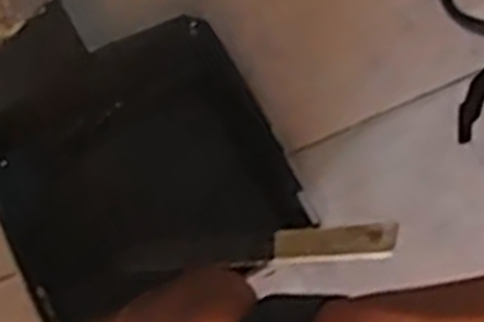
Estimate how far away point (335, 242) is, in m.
0.525
